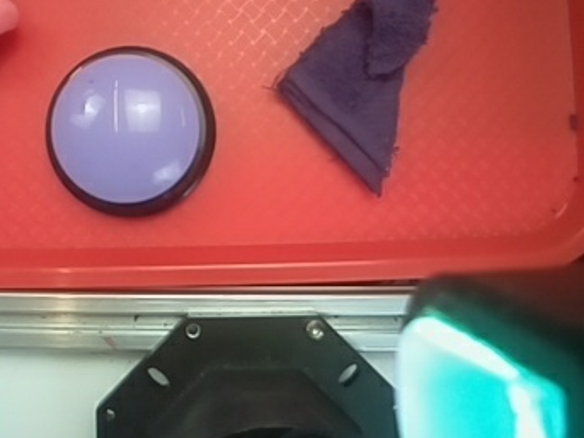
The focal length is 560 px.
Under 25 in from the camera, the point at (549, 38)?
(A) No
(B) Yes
B
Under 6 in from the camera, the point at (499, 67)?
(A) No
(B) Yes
A
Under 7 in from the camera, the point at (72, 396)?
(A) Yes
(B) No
B
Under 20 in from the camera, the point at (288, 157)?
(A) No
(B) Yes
B
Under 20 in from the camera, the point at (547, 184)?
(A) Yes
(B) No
A
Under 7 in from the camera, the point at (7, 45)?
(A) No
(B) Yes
A
